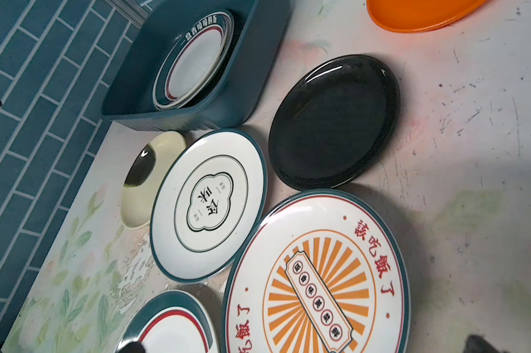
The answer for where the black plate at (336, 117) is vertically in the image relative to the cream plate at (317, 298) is up.
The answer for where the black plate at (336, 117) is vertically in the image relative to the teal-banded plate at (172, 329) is up.
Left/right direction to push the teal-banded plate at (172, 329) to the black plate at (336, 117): right.
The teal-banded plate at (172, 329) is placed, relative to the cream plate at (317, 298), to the left in this shot.
